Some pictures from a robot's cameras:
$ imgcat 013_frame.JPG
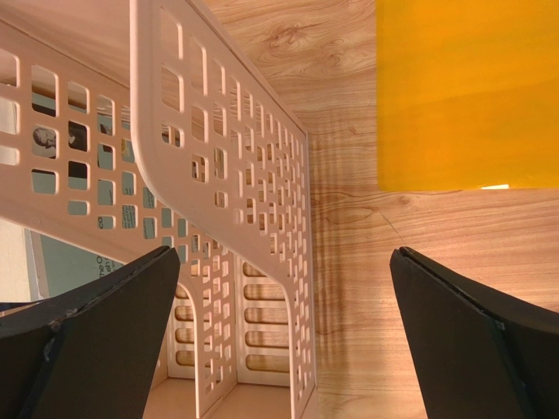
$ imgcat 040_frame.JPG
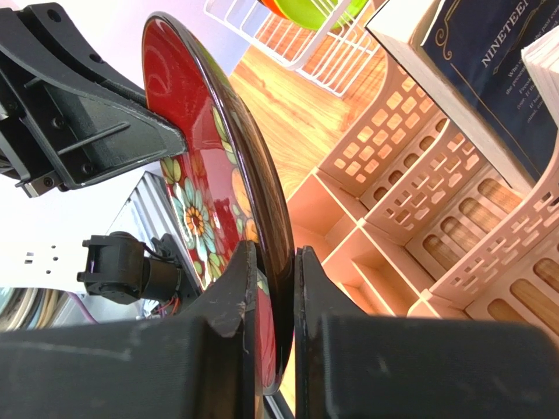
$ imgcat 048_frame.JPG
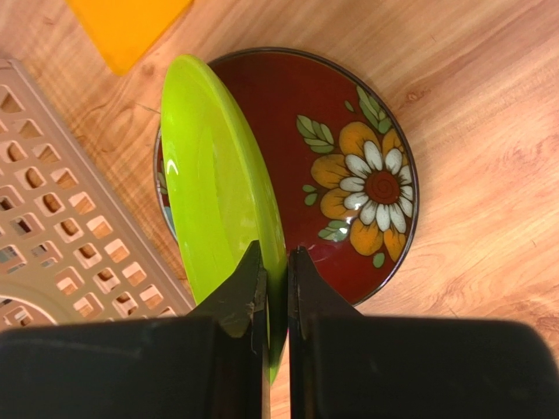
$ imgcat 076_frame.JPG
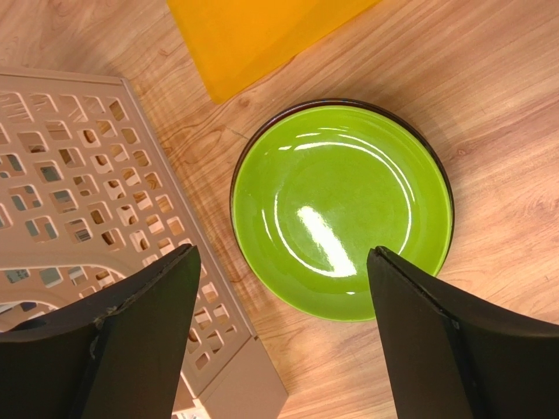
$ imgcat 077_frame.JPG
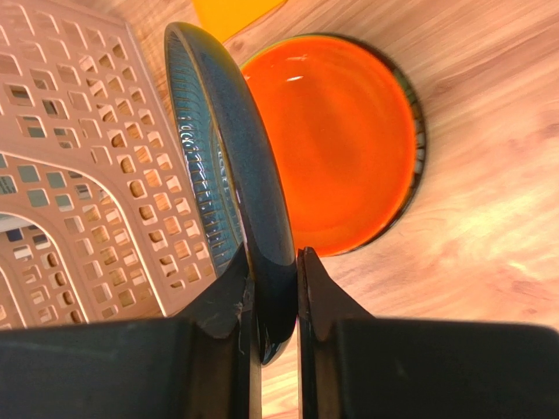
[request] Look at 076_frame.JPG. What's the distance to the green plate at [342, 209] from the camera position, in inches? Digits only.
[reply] 11
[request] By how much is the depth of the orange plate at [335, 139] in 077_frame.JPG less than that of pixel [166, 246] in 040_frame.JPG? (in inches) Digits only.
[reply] 15
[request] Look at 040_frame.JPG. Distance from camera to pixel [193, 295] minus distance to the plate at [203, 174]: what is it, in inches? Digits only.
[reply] 15
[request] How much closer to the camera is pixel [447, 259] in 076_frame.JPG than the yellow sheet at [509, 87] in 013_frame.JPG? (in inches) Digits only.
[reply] 3
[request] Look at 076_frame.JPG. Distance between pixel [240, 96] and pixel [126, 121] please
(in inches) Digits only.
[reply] 4
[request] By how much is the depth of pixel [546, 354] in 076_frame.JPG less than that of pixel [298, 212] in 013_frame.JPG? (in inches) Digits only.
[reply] 11
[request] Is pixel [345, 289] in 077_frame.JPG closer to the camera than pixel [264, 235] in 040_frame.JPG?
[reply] no
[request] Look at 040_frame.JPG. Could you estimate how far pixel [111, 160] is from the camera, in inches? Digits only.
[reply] 9
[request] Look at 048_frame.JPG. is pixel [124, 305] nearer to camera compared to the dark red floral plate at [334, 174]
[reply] no
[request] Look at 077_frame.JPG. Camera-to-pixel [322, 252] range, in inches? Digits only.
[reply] 10
